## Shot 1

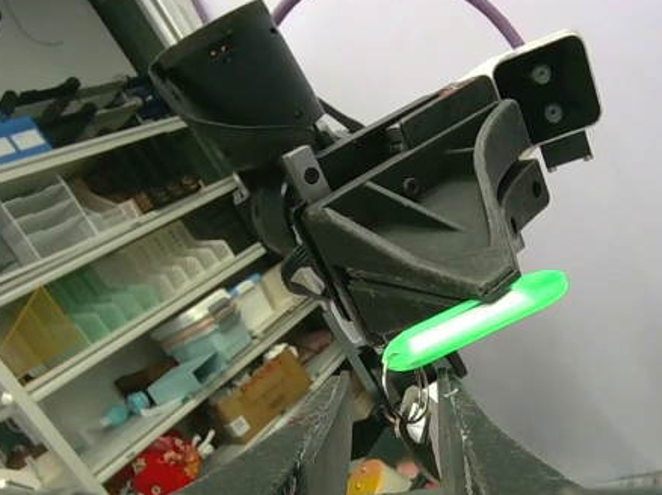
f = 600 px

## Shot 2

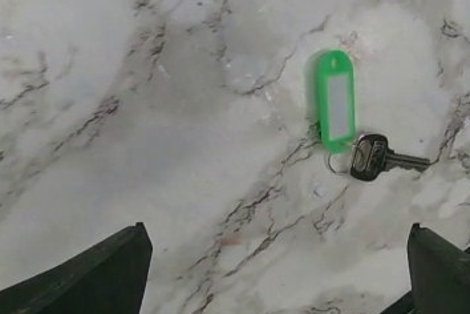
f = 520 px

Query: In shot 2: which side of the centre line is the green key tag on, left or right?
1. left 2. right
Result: 2. right
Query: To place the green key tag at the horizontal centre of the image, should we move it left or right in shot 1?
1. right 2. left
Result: 2. left
